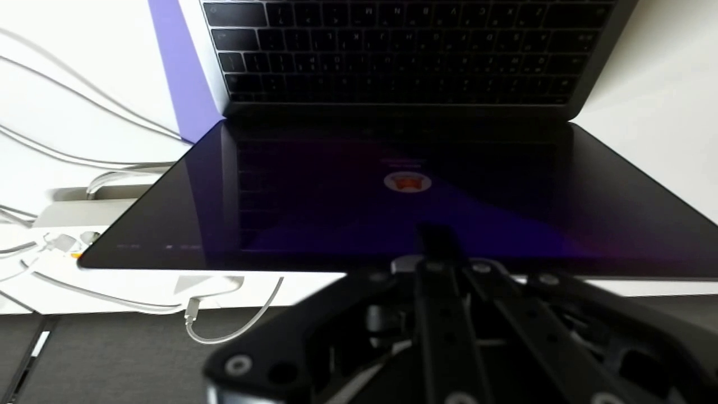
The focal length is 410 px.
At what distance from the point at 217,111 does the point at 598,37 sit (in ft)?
0.990

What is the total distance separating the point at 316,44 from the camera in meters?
0.297

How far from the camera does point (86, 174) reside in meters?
0.429

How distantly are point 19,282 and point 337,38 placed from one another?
64.3 centimetres

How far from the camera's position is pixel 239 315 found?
69.3cm

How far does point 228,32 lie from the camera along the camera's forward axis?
291mm

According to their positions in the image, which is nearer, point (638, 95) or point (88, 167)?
point (638, 95)

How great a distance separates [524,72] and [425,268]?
24.2cm

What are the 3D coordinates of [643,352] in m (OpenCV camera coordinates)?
(0.068, 0.036, 0.099)

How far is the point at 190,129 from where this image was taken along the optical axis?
0.375 meters

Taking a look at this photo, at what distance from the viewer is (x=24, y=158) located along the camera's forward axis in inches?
16.16

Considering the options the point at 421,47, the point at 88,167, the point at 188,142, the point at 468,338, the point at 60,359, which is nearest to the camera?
the point at 468,338

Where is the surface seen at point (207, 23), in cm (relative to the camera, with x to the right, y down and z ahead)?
(-10.7, -12.6, 28.7)

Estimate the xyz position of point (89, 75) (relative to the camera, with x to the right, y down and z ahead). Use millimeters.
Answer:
(-219, -104, 332)

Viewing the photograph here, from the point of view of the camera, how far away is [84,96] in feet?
1.140

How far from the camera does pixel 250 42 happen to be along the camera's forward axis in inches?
11.71

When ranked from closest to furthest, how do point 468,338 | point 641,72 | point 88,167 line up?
point 468,338, point 641,72, point 88,167

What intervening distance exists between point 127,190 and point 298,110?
0.235m

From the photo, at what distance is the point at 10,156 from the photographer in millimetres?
408

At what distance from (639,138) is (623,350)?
35.0 cm

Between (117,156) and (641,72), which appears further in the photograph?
(117,156)

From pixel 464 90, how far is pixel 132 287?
57.5 cm

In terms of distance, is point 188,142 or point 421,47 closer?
point 421,47
